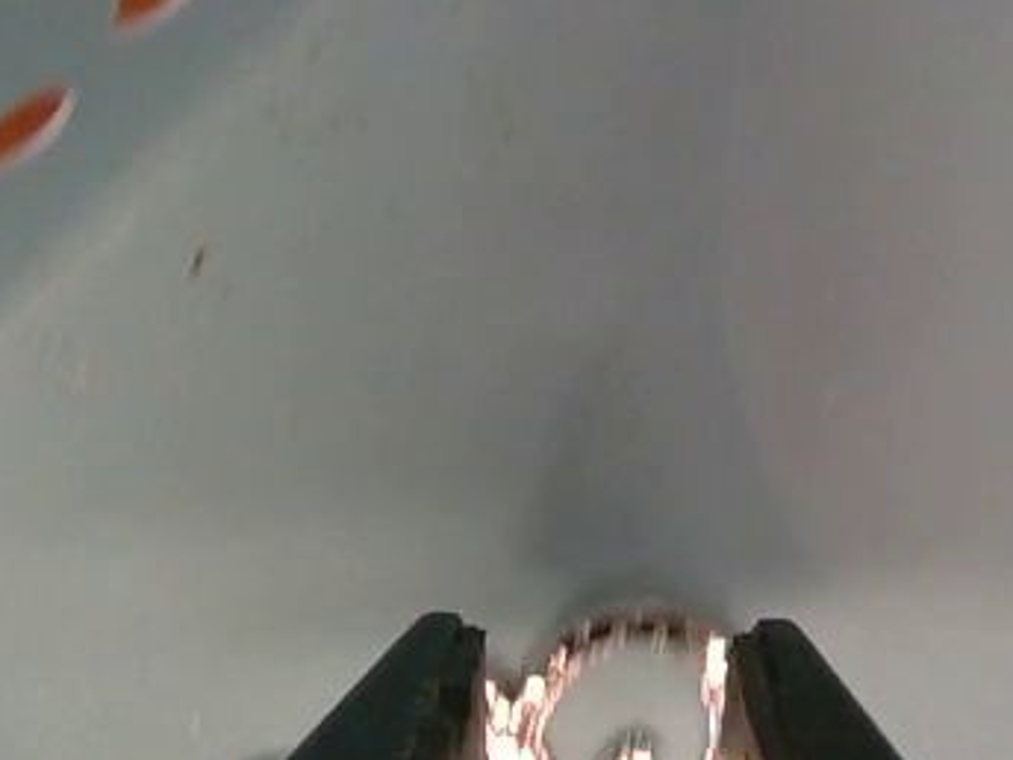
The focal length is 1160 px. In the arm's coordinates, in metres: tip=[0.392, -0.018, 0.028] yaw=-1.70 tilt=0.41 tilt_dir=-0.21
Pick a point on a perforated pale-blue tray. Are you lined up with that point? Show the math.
Perforated pale-blue tray: at (843, 98)
Spot straight below the gripper: (615, 595)
Gap right in the image ≈ 0.022 m
Gap up in the image ≈ 0.047 m
Image right, in the arm's axes = (cos(yaw), sin(yaw)) = (cos(-1.70), sin(-1.70)) = (-0.129, -0.992)
Image up, in the arm's axes = (-sin(yaw), cos(yaw)) = (0.992, -0.129)
Move = gap right × image right + gap up × image up = 0.022 × (-0.129, -0.992) + 0.047 × (0.992, -0.129) = (0.044, -0.028) m
New position = tip + move = (0.392, -0.018) + (0.044, -0.028) = (0.436, -0.046) m
Distance to move = √(0.044² + (-0.028)²) = 0.052 m
Lined up (within 0.02 m)? 0.052 ≥ 0.02, so no
